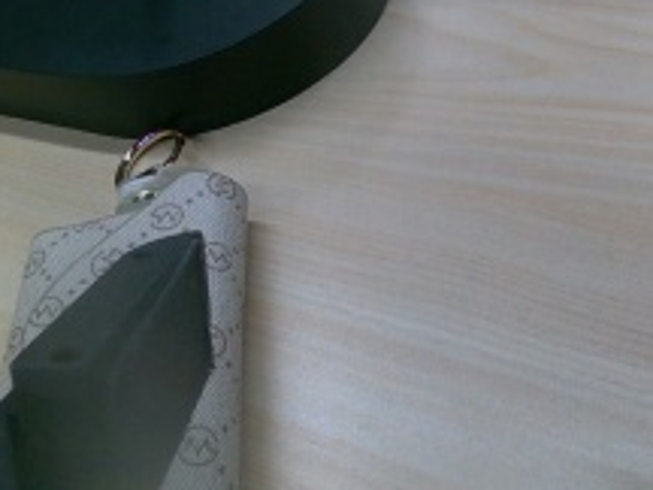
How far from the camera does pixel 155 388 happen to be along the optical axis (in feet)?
0.267

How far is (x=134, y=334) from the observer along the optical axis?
7.5 cm

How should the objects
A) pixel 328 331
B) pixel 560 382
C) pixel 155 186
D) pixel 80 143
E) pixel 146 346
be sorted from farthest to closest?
1. pixel 80 143
2. pixel 155 186
3. pixel 328 331
4. pixel 560 382
5. pixel 146 346

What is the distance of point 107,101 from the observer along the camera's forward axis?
0.742ft

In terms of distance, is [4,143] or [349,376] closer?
[349,376]

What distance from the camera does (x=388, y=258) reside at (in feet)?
0.597

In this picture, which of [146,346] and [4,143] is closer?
[146,346]

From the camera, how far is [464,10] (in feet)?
0.763

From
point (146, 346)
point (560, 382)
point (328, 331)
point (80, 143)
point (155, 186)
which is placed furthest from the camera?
point (80, 143)

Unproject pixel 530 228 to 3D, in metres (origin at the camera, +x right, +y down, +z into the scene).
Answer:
(0.056, -0.005, 0.174)

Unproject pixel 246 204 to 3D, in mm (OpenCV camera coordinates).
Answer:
(-23, -12, 193)

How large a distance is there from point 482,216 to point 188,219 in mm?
80

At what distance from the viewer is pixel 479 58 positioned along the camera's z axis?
0.216 meters

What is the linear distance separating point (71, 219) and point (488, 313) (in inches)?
5.57

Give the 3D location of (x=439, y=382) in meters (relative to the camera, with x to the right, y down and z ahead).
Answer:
(0.028, 0.033, 0.158)

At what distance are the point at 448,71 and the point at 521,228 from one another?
69 millimetres

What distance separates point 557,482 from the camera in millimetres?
138

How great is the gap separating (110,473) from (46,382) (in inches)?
0.47

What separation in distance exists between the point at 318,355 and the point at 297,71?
0.103 m

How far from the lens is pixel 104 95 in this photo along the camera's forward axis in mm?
223

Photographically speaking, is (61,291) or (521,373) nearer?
(521,373)

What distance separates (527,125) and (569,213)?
0.036m

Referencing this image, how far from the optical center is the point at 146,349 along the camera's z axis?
0.078 meters
